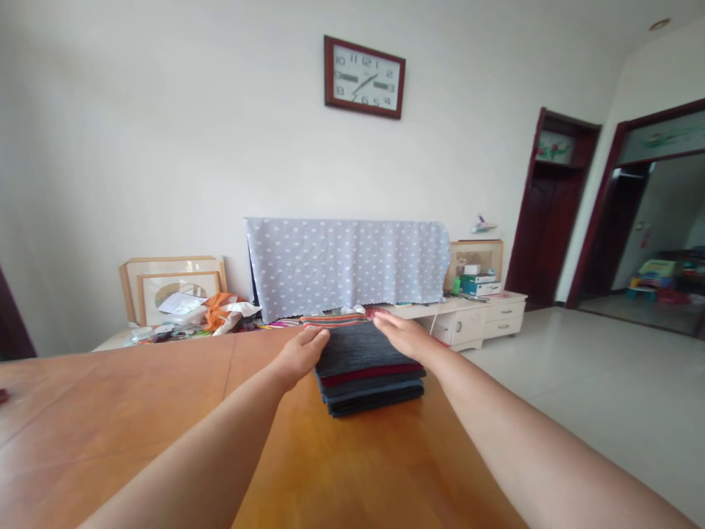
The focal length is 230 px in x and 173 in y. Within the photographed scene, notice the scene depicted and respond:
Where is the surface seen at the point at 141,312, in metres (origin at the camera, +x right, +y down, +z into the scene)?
(-1.245, 0.375, 1.303)

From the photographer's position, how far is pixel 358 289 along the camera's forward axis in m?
1.517

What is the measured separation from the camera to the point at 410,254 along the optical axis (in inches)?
63.63

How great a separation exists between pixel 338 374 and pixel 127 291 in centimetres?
158.2

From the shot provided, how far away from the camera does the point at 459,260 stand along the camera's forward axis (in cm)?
216.5

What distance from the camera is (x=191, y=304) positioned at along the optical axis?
124.4cm

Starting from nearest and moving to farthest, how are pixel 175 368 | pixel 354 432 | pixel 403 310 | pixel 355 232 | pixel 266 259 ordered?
pixel 354 432 → pixel 175 368 → pixel 266 259 → pixel 355 232 → pixel 403 310

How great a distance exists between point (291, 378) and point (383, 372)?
168mm

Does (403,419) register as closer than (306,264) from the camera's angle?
Yes

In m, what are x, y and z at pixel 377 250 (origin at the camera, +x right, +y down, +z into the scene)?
(0.155, -0.117, 1.500)

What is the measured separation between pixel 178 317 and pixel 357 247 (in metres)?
1.098

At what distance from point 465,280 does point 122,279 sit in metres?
2.418

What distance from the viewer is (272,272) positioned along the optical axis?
125.9 cm

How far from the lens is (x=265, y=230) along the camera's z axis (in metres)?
1.204

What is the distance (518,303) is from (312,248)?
1.799 metres

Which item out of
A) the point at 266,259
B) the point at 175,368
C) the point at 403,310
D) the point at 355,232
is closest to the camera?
the point at 175,368

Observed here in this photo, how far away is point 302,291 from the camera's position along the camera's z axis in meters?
1.349

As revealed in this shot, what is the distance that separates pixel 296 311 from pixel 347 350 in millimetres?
1028

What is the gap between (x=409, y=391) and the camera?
1.414ft

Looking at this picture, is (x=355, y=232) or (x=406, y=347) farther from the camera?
(x=355, y=232)

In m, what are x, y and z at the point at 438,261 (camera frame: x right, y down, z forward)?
(0.618, -0.029, 1.731)

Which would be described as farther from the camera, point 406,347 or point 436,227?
point 436,227

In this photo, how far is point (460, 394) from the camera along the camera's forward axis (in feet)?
0.958
